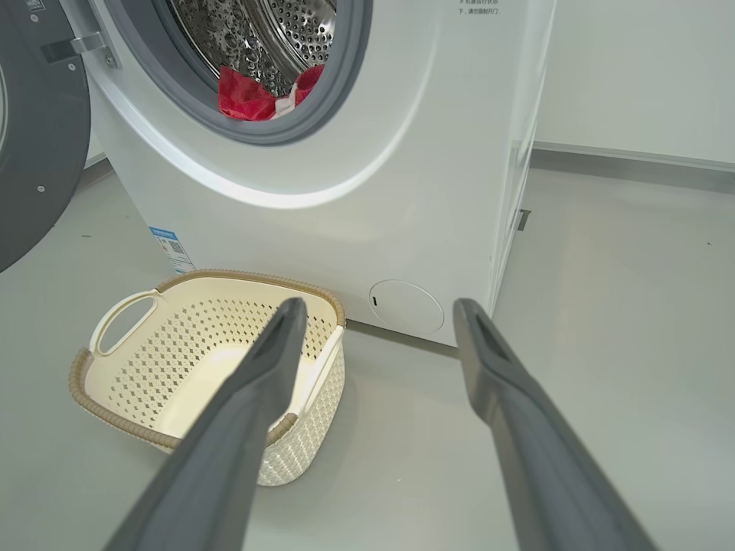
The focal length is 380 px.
1. How far away does the surface at x=28, y=286 sit from the point where this was shot?
74.7 centimetres
2. How far does the camera sit from the surface at x=18, y=160?
37.1 centimetres
3. In this photo, does the surface at x=1, y=152 lie less than 70 centimetres from the point the shot was taken from? Return a boolean.
true
4. Camera-to-surface at x=18, y=497 range?
41.9 centimetres
